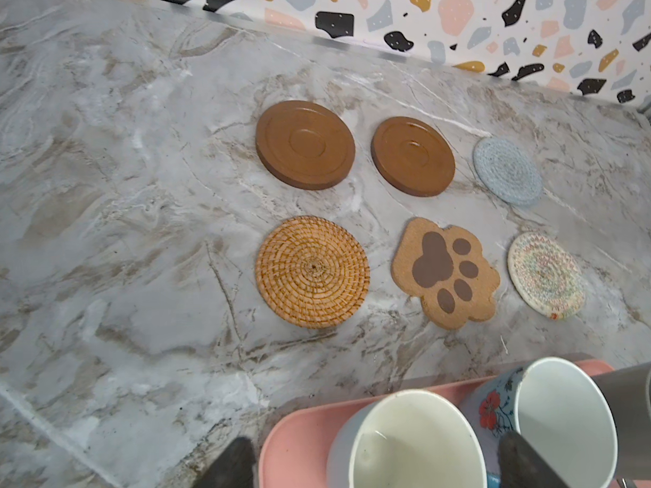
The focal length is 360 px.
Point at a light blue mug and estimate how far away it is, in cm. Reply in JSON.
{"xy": [545, 402], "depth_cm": 27.7}
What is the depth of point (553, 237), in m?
0.47
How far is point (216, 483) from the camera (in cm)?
7.6
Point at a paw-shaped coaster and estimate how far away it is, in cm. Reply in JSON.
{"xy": [442, 271], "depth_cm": 38.0}
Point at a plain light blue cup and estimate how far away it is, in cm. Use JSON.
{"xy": [406, 474], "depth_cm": 26.3}
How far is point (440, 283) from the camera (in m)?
0.37
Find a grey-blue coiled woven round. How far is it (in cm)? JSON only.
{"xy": [510, 175], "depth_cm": 48.4}
